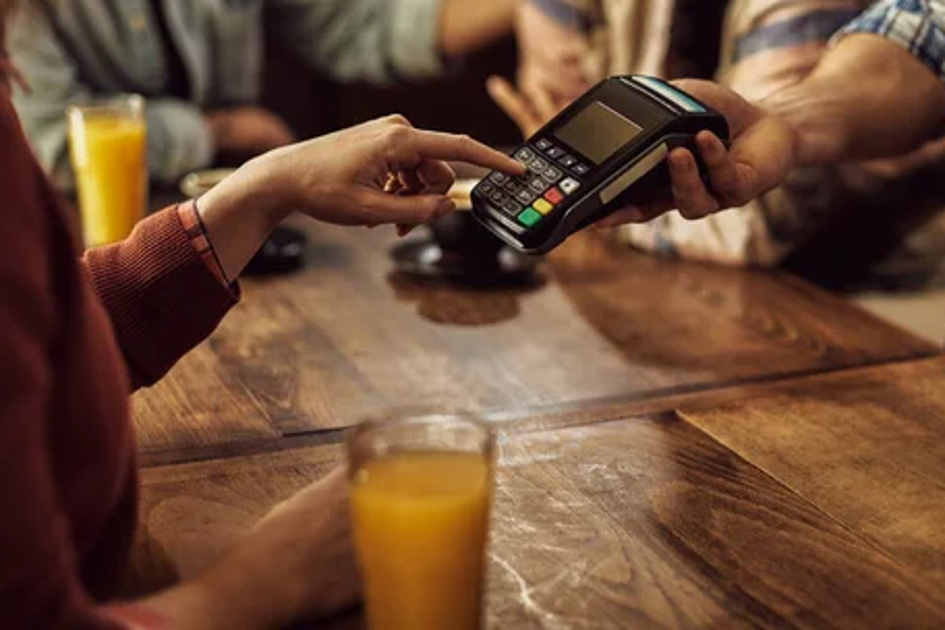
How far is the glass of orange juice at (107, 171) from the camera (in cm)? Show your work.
Edge pixels: (102, 100), (113, 243)
Real size ~ 19.1 cm
Size in pixels = sqrt((113 - 102)**2 + (243 - 100)**2) = 143 px
Focal length ~ 1430 px
Distance from the camera = focal length * real size / size in pixels = 1430 * 19.1 / 143 = 191.0 cm
